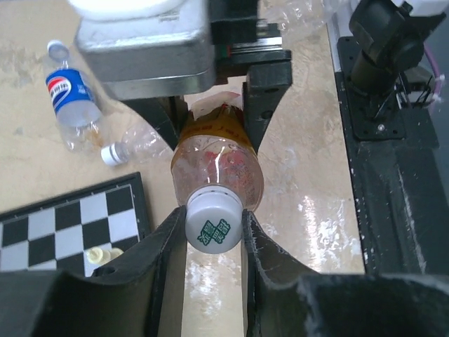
**Scanning the photo from top to bottom, do you reach the white cap at pixel (214, 206) after the bottle at pixel (83, 128)?
[A] yes
[B] no**
A

**Using clock directions with 12 straight ahead, is the bottle at pixel (83, 128) nearer 3 o'clock or 9 o'clock for someone behind the camera facing the same way?
[A] 9 o'clock
[B] 3 o'clock**
A

**Which would be the incorrect pick if the instruction was 'take the one on the left in this view', the white cap at pixel (214, 206) or the bottle at pixel (83, 128)?
[A] the white cap
[B] the bottle**
A

